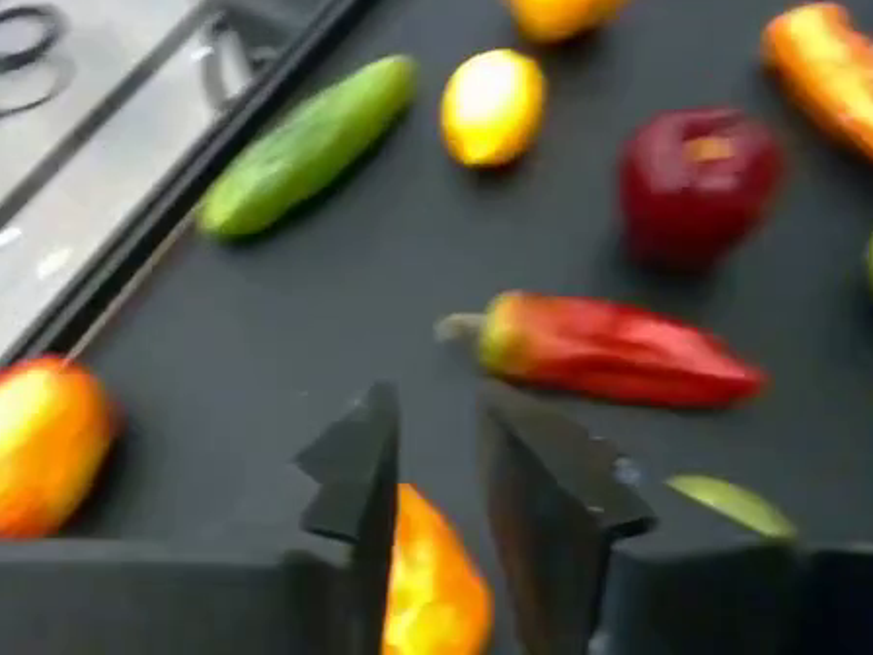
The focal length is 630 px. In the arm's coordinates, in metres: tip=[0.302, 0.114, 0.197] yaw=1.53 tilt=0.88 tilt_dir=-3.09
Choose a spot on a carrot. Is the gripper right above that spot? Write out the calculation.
Carrot: at (827, 61)
Spot straight below the gripper: (447, 561)
Gap right in the image ≈ 0.228 m
Gap up in the image ≈ 0.260 m
Image right, in the arm's axes = (cos(yaw), sin(yaw)) = (cos(1.53), sin(1.53)) = (0.041, 0.999)
Image up, in the arm's axes = (-sin(yaw), cos(yaw)) = (-0.999, 0.041)
Move = gap right * image right + gap up * image up = 0.228 * (0.041, 0.999) + 0.260 * (-0.999, 0.041) = (-0.250, 0.238) m
Goal = tip + move = (0.302, 0.114) + (-0.250, 0.238) = (0.052, 0.352) m
Distance to move = sqrt((-0.250)^2 + 0.238^2) = 0.345 m
Lined up (within 0.02 m)? 0.345 >= 0.02, so no
